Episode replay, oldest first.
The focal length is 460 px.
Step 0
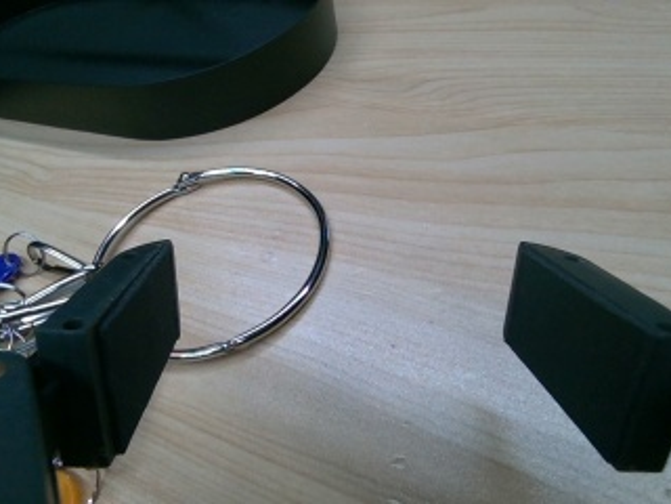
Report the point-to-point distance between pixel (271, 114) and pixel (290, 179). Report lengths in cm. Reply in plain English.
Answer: It's about 5.1 centimeters.
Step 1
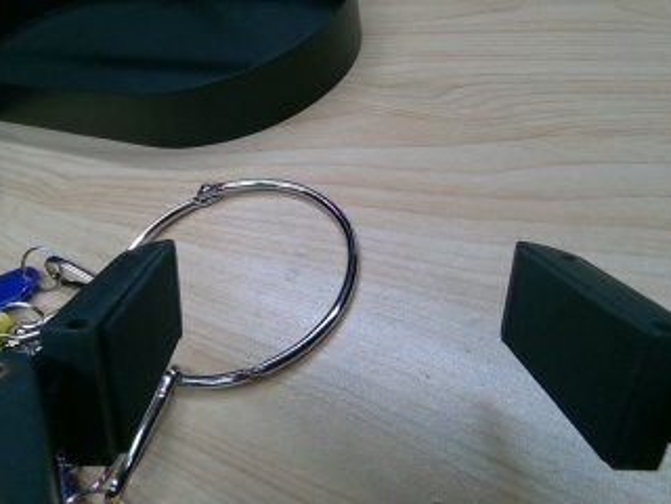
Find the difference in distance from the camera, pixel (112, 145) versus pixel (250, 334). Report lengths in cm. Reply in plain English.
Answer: by 7.6 centimeters
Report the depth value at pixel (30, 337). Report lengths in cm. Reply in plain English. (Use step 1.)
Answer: The depth is 12.8 centimeters.
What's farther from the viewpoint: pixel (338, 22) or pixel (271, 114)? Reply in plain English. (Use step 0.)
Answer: Pixel (338, 22), I'd say.
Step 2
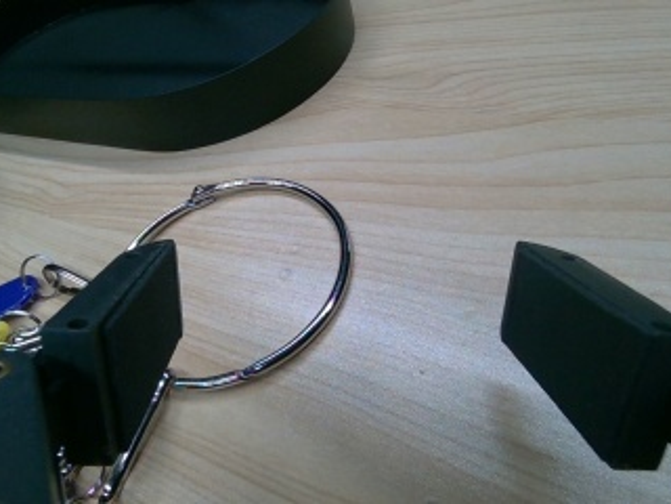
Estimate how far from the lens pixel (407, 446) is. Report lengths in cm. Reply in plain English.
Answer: It's 11.4 centimeters away.
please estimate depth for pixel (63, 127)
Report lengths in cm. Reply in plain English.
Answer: The depth is 22.3 centimeters.
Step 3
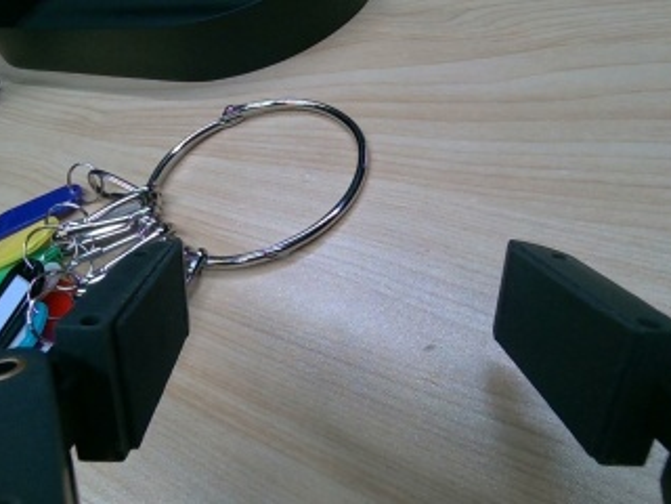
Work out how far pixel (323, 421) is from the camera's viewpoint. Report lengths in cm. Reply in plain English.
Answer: Maybe 11.7 centimeters.
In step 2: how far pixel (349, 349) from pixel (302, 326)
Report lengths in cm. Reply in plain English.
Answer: approx 1.7 centimeters
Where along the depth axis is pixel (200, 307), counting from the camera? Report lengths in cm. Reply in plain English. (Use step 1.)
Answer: It's roughly 15.3 centimeters from the lens.
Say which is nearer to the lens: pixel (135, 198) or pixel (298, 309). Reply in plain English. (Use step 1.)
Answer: Pixel (298, 309) sits closer.
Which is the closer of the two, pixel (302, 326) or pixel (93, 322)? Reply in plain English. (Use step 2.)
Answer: Pixel (93, 322) is nearer the lens.
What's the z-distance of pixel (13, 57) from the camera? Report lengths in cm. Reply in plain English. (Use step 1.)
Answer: Somewhere near 30.6 centimeters.
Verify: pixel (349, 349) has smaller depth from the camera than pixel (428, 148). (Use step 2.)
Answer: Yes
